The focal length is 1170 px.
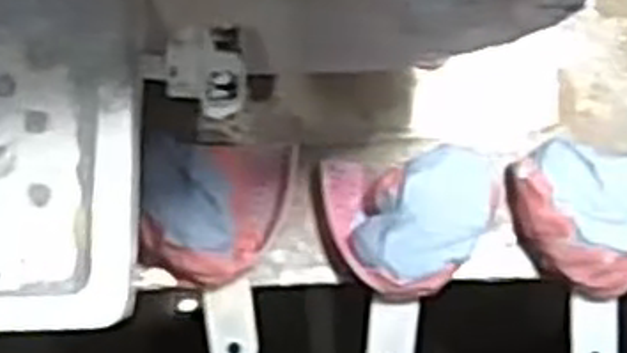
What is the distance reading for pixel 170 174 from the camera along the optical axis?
1.553ft

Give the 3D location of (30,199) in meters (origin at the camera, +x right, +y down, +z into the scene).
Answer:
(-0.077, 0.006, 0.323)

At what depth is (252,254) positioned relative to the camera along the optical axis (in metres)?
0.489

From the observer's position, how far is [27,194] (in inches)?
12.73

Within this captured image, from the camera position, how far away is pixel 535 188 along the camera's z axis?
48.7 centimetres

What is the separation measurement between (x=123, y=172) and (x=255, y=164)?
170 mm

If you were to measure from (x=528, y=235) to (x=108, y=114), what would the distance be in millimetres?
231

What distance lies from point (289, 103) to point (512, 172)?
10.2 centimetres

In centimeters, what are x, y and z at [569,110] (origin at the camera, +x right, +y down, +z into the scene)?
(11.3, -2.9, 51.1)

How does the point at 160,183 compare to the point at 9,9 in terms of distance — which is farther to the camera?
the point at 160,183

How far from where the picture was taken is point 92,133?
1.068 ft

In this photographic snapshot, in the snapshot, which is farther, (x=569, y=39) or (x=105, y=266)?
(x=569, y=39)

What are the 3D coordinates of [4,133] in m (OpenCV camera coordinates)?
(-0.085, -0.012, 0.325)

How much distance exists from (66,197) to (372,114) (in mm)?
222

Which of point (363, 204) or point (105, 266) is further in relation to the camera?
point (363, 204)

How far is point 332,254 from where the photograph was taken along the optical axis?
49.5 cm

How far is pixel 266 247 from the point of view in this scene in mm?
498

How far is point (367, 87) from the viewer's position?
517 millimetres

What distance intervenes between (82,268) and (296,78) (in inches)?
8.19

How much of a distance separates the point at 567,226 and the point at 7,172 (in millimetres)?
248

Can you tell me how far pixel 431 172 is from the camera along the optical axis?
0.478m
